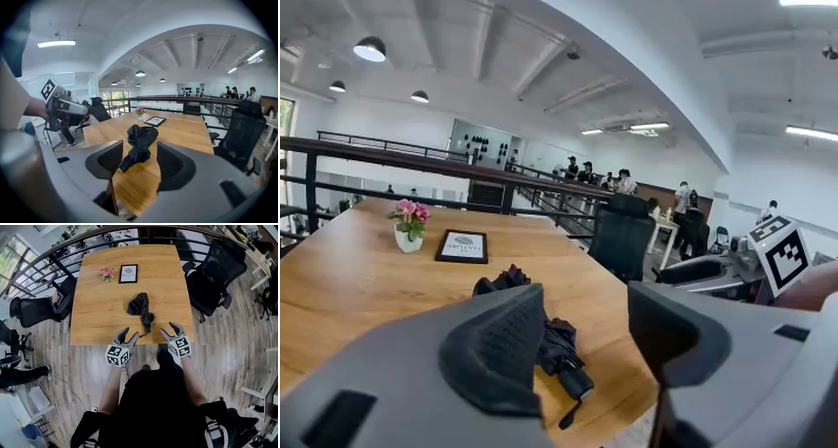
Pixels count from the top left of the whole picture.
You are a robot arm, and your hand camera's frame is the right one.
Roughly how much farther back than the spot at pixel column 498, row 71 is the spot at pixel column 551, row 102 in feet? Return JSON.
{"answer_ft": 3.3}

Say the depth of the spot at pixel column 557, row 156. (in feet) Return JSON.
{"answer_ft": 17.1}

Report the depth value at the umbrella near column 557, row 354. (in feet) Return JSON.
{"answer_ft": 0.8}

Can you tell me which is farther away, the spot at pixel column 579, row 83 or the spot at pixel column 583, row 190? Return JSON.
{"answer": "spot at pixel column 579, row 83"}

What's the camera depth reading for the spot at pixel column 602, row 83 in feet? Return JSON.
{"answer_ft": 10.5}

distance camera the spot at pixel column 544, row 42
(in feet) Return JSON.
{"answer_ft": 8.0}

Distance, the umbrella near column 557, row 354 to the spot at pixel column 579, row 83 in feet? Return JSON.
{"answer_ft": 16.4}

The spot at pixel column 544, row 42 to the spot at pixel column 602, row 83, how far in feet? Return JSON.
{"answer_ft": 5.2}

